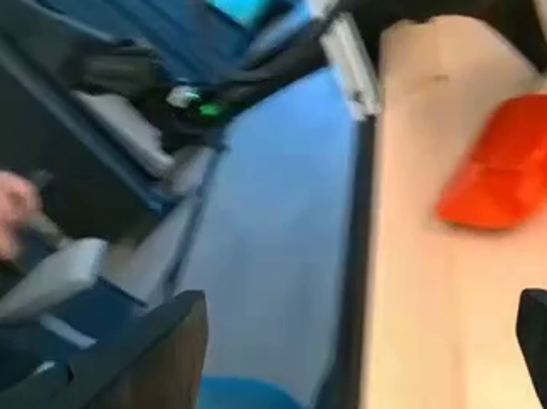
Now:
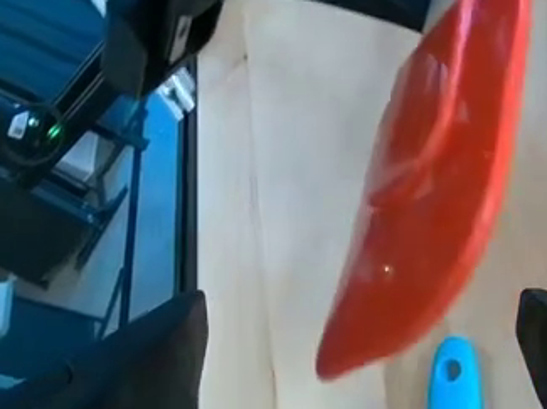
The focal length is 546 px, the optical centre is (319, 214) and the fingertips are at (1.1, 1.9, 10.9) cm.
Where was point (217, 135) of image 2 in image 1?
[404, 139]
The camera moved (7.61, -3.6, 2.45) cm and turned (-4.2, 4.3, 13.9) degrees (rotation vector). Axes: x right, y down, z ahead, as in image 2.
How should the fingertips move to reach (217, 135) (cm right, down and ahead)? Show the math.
Same point in image 1: (404, 139)
Lens distortion: small
Corrected for the turn = (404, 139) rotated by (4.2, -4.3, -13.9) degrees = (338, 85)
Shift in x = 338 - 217 = 121 px
Pixels from centre = 338 - 319 = 19 px
Depth = (focal length · move right - pixels from centre · move ahead) / shift = (546 · 7.61 - 19 · 2.45) / 121 = (4155.06 - 46.55) / 121 = 4108.51 / 121 = 34.0 cm
Right of the camera = (x - centre x) · depth / focal length = (217 - 319) · 34.0 / 546 = -6.4 cm
Down from the camera = (y - centre y) · depth / focal length = (135 - 214) · 34.0 / 546 = -4.9 cm
From the fingertips = (right, down, depth) - fingertips = (-6.4, -4.9, 34.0) - (1.1, 1.9, 10.9) = (-7.5, -6.8, 23.1) cm
Between the fingers? no
